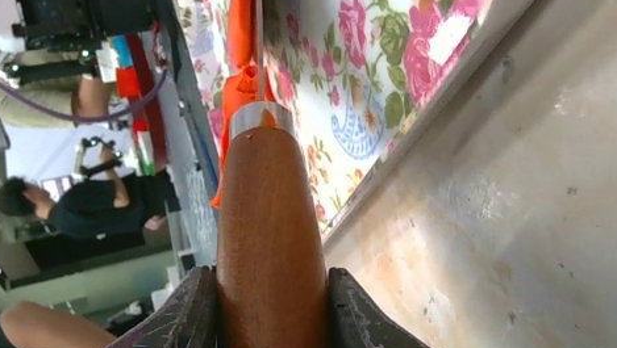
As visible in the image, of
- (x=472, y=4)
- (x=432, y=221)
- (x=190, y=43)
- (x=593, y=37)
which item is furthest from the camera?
(x=190, y=43)

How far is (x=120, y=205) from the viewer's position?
117.39 inches

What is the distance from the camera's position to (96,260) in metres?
5.764

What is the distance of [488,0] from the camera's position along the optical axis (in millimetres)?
82

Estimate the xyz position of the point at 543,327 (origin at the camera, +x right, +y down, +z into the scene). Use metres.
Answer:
(0.047, 0.031, 0.114)

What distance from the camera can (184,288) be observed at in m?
0.121

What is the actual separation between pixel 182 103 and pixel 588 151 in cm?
54.7

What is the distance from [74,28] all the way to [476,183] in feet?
1.784

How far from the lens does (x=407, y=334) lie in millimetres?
97

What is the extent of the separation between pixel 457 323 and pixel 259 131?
0.072 metres

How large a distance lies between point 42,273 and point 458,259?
6.371 meters

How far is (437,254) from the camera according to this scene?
151mm

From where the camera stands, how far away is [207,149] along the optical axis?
1.734 ft

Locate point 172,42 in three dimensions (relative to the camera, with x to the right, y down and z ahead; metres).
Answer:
(-0.137, -0.132, 0.574)

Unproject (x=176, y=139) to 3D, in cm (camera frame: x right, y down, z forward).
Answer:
(-18.3, -4.7, 78.7)

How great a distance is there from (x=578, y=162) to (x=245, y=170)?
7.6 centimetres

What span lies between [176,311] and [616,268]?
77 millimetres

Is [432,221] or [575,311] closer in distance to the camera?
[575,311]

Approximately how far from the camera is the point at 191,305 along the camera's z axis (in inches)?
4.30

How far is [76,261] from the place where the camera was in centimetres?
581.9

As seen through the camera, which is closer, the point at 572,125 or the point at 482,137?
the point at 572,125

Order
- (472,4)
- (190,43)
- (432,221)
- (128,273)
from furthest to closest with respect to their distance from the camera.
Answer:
(128,273), (190,43), (432,221), (472,4)

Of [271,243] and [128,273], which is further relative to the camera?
[128,273]
